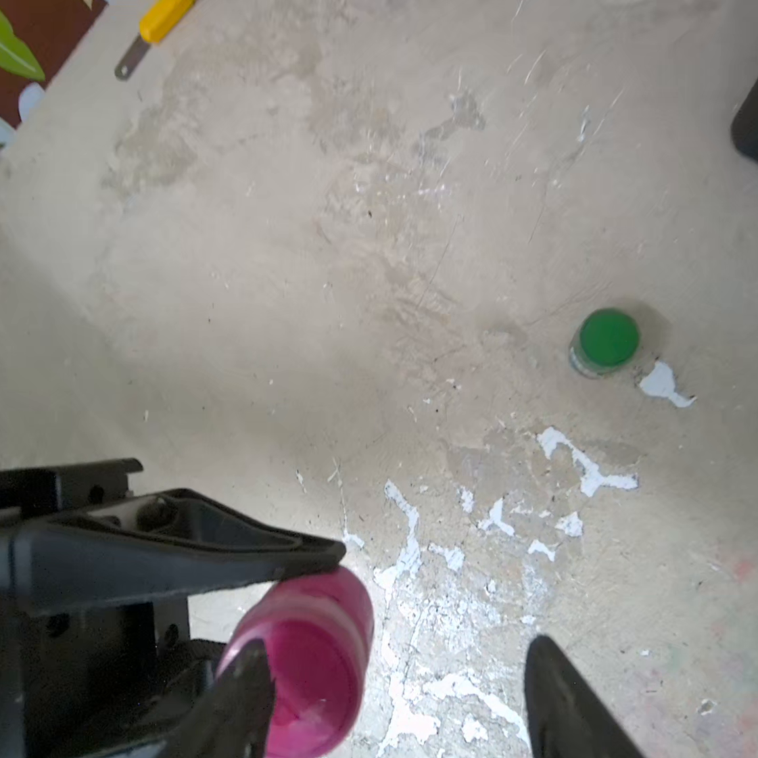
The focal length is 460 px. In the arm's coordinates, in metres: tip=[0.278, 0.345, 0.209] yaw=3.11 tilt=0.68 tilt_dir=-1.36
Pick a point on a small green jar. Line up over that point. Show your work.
Small green jar: pixel (607, 340)
Where the gripper would land: (457, 554)
Gap right in the picture ≈ 0.088 m
Gap up in the picture ≈ 0.115 m
Picture right, in the arm's axes = (cos(yaw), sin(yaw)) = (cos(3.11), sin(3.11)) = (-1.000, 0.032)
Picture up, in the arm's axes = (-sin(yaw), cos(yaw)) = (-0.032, -1.000)
Move = gap right × picture right + gap up × picture up = 0.088 × (-1.000, 0.032) + 0.115 × (-0.032, -1.000) = (-0.092, -0.112) m
Target = tip + move = (0.278, 0.345) + (-0.092, -0.112) = (0.186, 0.233) m
Length of the move = √((-0.092)² + (-0.112)²) = 0.145 m
Lined up to begin with (within 0.02 m)? 0.145 ≥ 0.02, so no
